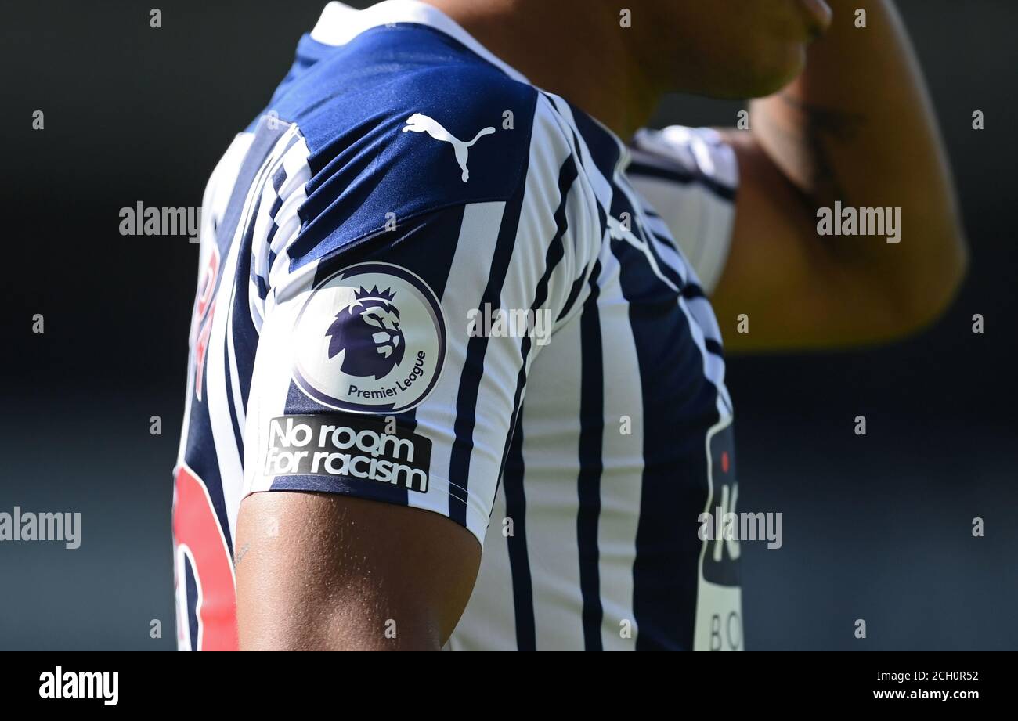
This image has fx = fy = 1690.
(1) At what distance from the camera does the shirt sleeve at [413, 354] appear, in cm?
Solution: Roughly 83.5 centimeters from the viewpoint.
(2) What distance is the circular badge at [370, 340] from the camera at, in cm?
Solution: The circular badge at [370, 340] sits about 83.1 centimeters away.
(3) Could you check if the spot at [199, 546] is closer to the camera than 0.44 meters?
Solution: no
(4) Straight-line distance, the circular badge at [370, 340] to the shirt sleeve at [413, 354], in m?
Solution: 0.022 meters or so.
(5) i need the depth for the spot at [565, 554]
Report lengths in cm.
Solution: 97.9 centimeters, roughly.
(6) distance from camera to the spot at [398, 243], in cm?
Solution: Its depth is about 83.7 centimeters.
